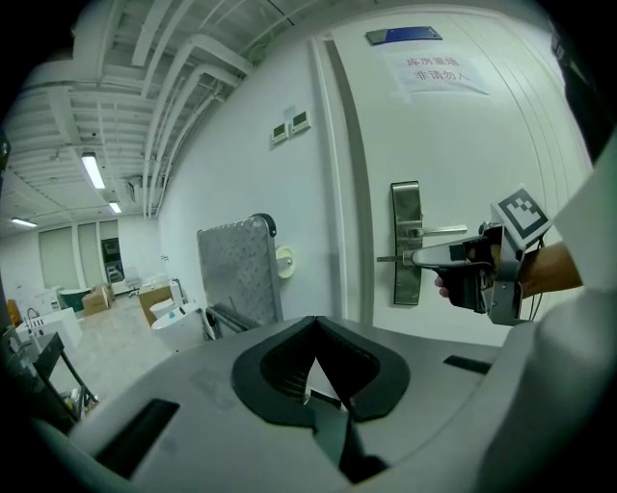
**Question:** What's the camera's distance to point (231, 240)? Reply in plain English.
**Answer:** The camera is separated from point (231, 240) by 48.9 centimeters.

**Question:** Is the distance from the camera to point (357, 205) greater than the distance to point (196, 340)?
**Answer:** nope

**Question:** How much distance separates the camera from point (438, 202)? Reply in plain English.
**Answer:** Point (438, 202) has a depth from the camera of 28.6 centimeters.

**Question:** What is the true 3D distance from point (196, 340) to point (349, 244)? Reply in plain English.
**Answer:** The distance from point (196, 340) to point (349, 244) is 220.8 centimeters.

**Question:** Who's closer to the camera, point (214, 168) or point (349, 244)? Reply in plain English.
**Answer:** From the camera's viewpoint, the closer of point (214, 168) and point (349, 244) is point (349, 244).

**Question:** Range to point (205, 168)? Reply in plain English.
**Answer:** Relative to the camera, point (205, 168) sits at a depth of 93.5 centimeters.

